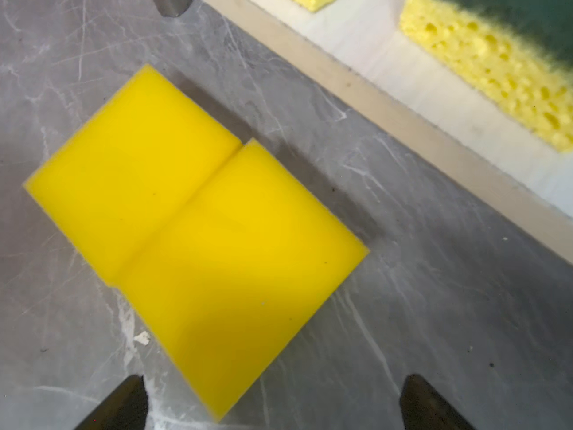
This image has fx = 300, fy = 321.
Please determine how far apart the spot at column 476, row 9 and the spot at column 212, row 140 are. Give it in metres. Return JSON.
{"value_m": 0.107}
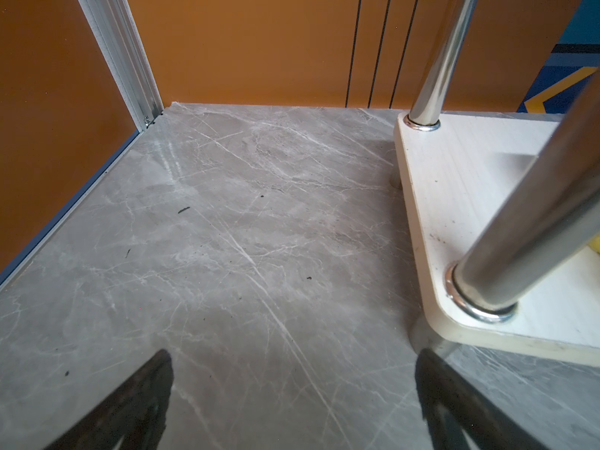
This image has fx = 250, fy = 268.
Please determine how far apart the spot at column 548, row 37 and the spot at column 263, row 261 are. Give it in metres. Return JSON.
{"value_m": 0.479}
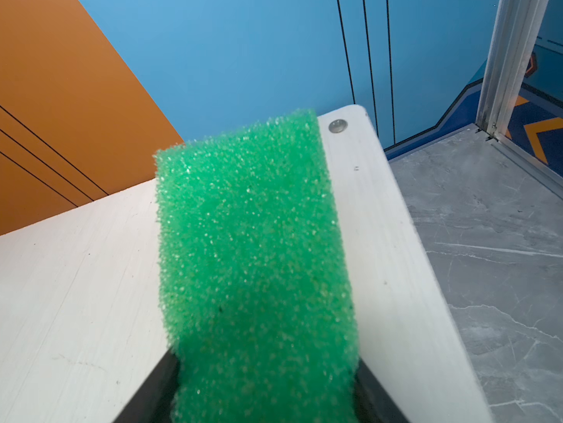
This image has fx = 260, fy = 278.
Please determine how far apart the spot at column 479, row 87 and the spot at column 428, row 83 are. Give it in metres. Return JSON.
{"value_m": 0.123}
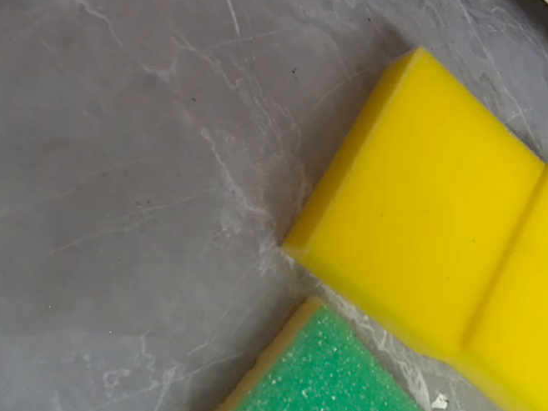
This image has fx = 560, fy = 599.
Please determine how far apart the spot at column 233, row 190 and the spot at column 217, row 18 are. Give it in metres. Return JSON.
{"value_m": 0.058}
